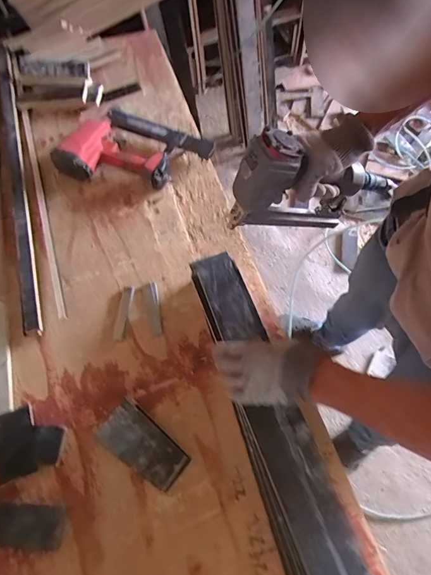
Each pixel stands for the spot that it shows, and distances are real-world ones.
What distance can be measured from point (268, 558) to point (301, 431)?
22.4cm

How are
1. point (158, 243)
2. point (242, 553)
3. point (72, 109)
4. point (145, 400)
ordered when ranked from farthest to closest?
point (72, 109), point (158, 243), point (145, 400), point (242, 553)

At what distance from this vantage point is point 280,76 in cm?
192.7

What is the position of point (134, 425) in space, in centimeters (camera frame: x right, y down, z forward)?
(-14.1, 24.1, 67.6)

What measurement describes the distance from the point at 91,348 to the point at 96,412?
0.124 metres

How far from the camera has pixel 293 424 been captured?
56.2 cm

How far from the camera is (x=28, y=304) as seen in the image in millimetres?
786

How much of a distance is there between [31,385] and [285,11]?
1243 millimetres

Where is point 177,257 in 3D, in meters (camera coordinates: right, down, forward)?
(-0.085, -0.070, 0.844)

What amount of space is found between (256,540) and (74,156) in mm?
869

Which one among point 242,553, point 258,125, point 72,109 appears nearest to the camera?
point 242,553

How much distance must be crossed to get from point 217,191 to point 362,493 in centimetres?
106.9

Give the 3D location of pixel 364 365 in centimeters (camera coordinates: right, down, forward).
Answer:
(56.9, 29.6, 139.6)

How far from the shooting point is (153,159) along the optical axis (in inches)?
34.68

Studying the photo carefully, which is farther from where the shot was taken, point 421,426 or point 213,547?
point 213,547

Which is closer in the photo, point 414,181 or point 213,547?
point 414,181

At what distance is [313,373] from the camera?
1.612 ft

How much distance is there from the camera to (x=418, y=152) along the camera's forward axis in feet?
5.740

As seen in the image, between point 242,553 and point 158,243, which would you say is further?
point 158,243

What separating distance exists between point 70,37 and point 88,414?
1.074m

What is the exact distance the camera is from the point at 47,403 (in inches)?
28.41

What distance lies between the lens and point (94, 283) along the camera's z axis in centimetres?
82.0

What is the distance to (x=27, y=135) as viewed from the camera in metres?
0.977
